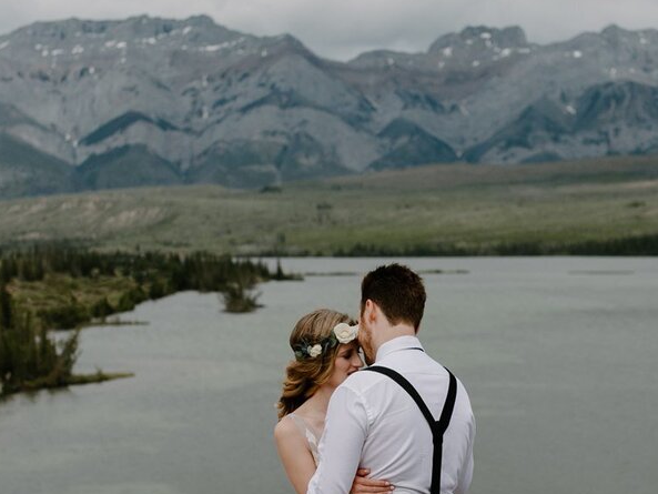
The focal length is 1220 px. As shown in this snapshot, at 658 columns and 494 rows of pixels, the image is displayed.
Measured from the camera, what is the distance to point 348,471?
21.1ft

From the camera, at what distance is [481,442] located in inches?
1608

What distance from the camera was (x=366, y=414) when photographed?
6469 mm

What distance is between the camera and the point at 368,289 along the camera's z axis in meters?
6.93

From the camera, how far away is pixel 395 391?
21.4 feet

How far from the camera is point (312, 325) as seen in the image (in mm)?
7148

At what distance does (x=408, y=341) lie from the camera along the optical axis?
22.1 ft

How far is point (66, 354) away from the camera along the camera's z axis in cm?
6412
